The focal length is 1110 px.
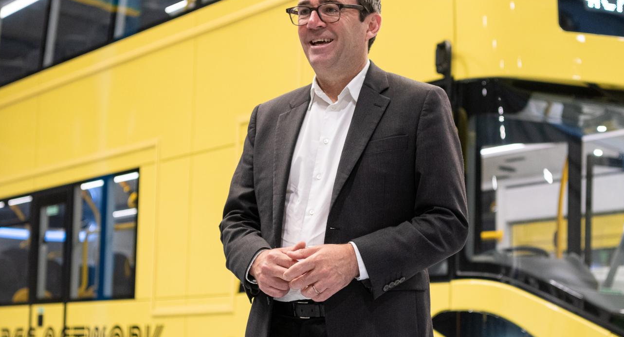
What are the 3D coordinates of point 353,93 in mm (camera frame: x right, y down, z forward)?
(99, -178, 2651)

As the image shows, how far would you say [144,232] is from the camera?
7236mm

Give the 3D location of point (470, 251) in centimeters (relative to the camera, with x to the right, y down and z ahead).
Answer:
(68, 36, 477)

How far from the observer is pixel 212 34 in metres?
6.81

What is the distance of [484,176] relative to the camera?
4.77 metres

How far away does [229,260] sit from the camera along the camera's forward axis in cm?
265

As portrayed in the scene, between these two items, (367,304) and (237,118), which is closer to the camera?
(367,304)

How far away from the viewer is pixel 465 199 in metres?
2.58

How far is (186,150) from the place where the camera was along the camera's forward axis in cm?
691

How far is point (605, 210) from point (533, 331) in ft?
2.43

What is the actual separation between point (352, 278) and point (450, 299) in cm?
245

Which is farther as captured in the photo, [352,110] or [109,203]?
[109,203]

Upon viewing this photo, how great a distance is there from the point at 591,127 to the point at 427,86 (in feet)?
8.19

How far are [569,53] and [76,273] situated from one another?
4336 millimetres

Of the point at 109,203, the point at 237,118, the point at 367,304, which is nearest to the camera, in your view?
the point at 367,304

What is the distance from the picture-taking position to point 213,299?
21.1 ft

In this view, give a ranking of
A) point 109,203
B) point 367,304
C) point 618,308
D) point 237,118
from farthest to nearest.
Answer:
1. point 109,203
2. point 237,118
3. point 618,308
4. point 367,304

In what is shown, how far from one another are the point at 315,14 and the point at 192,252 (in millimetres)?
4315

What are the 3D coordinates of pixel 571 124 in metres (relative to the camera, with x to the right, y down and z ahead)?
(1.14, -0.19, 4.89)

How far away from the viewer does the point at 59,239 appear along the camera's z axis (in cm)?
825

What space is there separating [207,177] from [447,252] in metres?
4.29

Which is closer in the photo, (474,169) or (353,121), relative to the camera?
(353,121)

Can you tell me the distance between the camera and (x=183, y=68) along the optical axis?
23.2 ft
